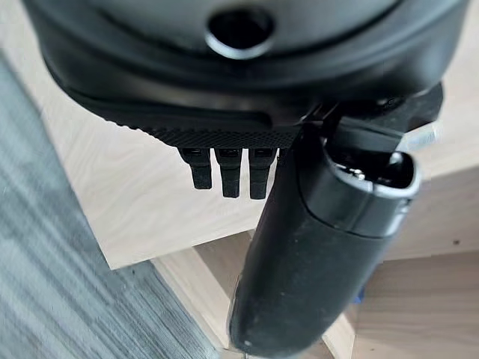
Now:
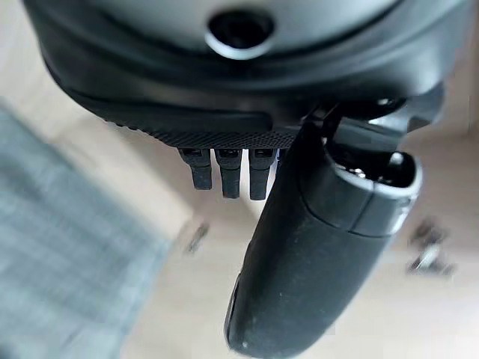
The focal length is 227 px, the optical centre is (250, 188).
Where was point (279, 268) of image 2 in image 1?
on the gripper
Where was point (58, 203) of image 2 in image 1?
[143, 285]
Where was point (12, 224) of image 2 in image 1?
[106, 303]
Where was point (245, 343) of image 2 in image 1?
on the gripper
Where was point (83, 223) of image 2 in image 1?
[157, 305]
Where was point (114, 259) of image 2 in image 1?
[176, 345]
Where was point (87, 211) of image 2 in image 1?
[162, 293]
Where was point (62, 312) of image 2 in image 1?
out of view
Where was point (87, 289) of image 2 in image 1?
out of view
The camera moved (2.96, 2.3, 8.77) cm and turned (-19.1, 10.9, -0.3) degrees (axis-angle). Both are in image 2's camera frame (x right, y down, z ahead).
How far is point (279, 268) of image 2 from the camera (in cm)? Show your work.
Match in image 1: it moves with the camera, so can't triangulate
Depth ≈ 6.1 cm
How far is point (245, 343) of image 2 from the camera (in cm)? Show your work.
Match in image 1: it moves with the camera, so can't triangulate
Depth ≈ 7.7 cm
